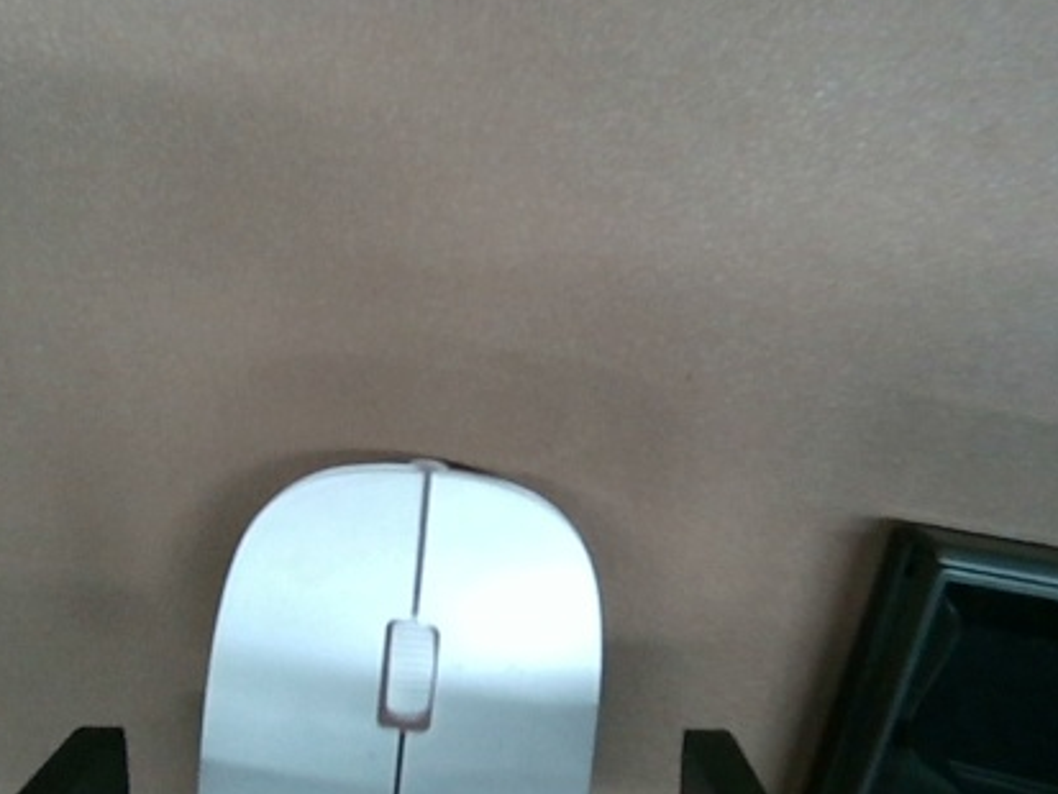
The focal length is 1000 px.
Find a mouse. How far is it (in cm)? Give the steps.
Location: (403, 692)
Endpoints: (203, 734), (592, 760)
Span in pixels = √((592 - 203)² + (760 - 734)²) = 390 px
True span ≈ 5.7 cm
Distance = focal length · true span / span in pixels = 1000 · 5.7 / 390 = 14.6 cm
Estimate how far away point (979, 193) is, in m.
0.145
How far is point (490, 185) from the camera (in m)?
0.141
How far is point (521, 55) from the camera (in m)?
0.137
